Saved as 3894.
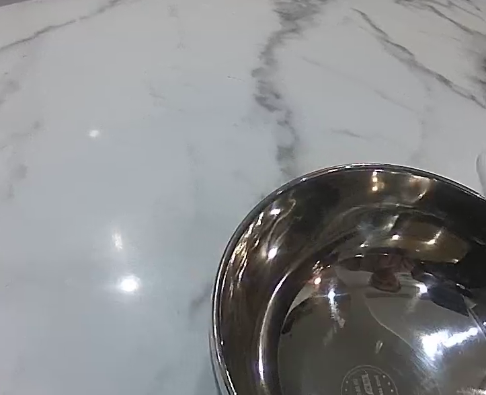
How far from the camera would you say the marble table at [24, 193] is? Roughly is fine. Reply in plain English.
Roughly 24 centimeters from the viewpoint.
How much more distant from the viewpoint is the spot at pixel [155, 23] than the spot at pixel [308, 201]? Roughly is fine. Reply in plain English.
21 centimeters behind.
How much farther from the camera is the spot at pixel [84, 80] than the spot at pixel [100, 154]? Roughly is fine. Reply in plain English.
It's 5 centimeters farther away.
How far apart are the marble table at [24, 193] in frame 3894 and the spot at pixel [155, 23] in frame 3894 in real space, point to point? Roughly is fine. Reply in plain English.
I get 20 centimeters.
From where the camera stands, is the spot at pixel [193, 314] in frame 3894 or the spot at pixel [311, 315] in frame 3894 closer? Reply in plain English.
The spot at pixel [311, 315] in frame 3894 is closer to the camera.
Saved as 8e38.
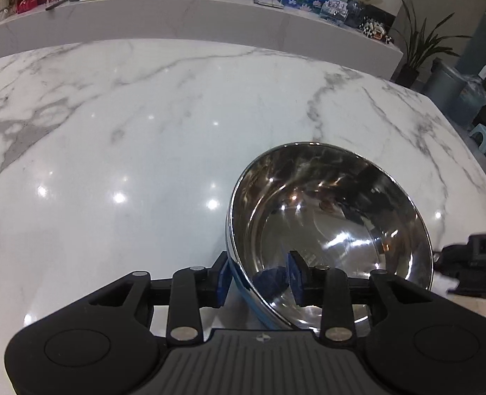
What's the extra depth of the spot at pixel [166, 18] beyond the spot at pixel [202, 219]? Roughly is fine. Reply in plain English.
The spot at pixel [166, 18] is 86 centimeters farther back.
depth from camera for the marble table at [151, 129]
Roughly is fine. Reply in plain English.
It's about 25 centimeters away.
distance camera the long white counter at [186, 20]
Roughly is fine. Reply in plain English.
About 108 centimeters from the camera.
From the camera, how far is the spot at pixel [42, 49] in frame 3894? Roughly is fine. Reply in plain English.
It's roughly 34 centimeters from the lens.
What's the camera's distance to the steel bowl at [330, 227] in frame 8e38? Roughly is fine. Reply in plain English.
That's 17 centimeters.
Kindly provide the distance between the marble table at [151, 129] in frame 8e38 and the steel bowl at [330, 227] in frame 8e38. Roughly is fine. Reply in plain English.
Straight line: 19 centimeters.
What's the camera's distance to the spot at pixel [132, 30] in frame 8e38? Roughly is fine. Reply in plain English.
108 centimeters from the camera.
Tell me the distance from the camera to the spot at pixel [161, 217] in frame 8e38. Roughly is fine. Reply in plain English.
20 centimeters from the camera.
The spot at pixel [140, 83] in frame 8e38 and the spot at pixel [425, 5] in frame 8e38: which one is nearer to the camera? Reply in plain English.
The spot at pixel [140, 83] in frame 8e38 is closest.
